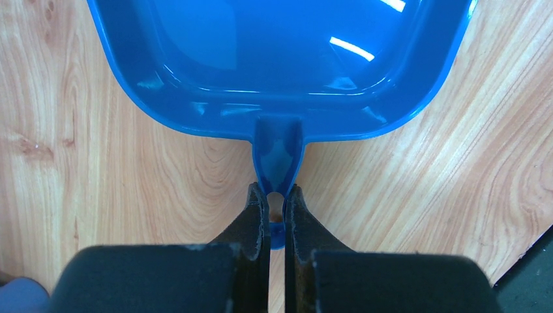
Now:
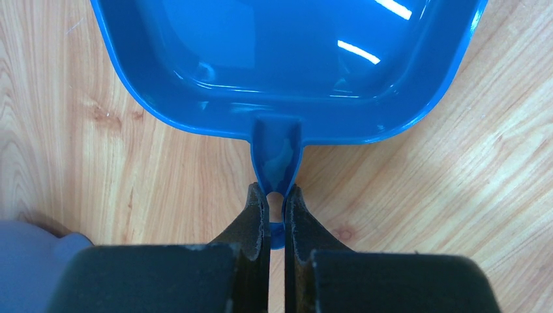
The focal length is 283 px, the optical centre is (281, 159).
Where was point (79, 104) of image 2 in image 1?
[3, 140]
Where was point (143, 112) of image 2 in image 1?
[74, 138]
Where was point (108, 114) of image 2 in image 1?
[37, 145]
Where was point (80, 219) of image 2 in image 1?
[23, 261]
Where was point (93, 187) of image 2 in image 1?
[33, 224]
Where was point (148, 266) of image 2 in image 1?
on the gripper
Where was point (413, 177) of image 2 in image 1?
[332, 160]
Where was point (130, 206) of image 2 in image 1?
[76, 236]
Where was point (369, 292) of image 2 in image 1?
on the gripper
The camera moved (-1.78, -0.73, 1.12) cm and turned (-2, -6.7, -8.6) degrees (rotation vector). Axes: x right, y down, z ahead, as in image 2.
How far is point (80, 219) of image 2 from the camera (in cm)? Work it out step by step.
Match in image 1: (23, 261)
Lens distortion: small
Corrected for the turn = (23, 261) rotated by (2, 6.7, 8.6) degrees = (70, 208)
Shift in y = 208 − 219 = -11 px
Pixels from centre = 208 − 159 = 49 px
Depth = (focal length × move down − pixels from centre × move ahead) ÷ shift = (283 × (-0.73) − 49 × 1.12) ÷ (-11) = (-206.59 − 54.88) ÷ (-11) = -261.47 ÷ (-11) = 23.8 cm
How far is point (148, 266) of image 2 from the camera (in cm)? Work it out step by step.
Match in image 1: it moves with the camera, so can't triangulate
Depth ≈ 3.2 cm
